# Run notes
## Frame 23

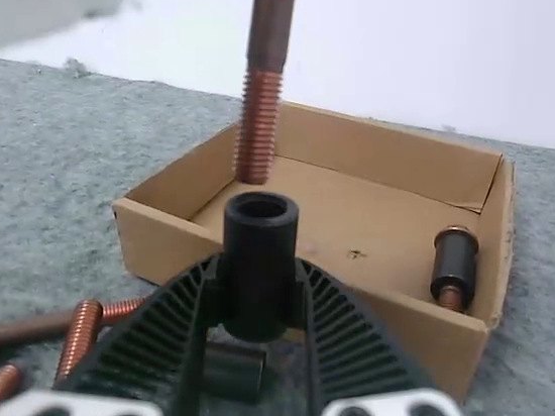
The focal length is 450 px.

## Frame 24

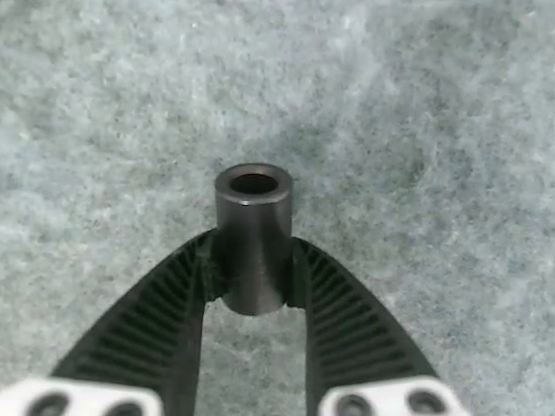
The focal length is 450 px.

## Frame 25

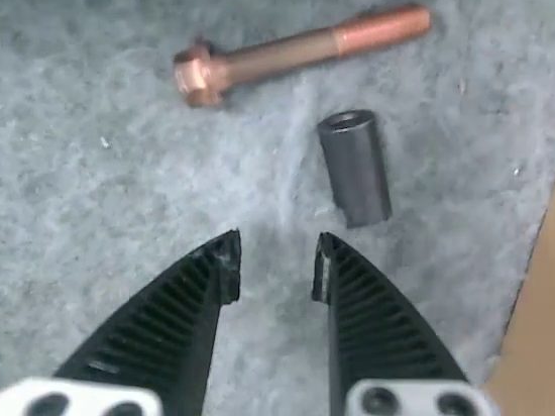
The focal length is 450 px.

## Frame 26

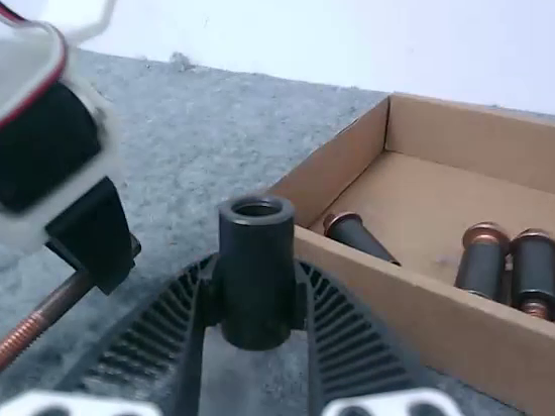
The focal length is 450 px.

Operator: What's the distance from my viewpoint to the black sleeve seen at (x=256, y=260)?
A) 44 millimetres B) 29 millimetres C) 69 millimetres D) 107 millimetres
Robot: D
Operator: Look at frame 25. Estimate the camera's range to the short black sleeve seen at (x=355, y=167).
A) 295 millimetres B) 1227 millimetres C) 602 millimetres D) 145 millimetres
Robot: D
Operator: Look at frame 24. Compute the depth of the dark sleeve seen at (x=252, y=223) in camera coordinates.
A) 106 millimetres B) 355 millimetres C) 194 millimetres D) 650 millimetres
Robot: A
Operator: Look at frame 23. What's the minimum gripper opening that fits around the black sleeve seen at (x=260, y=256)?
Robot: 19 millimetres
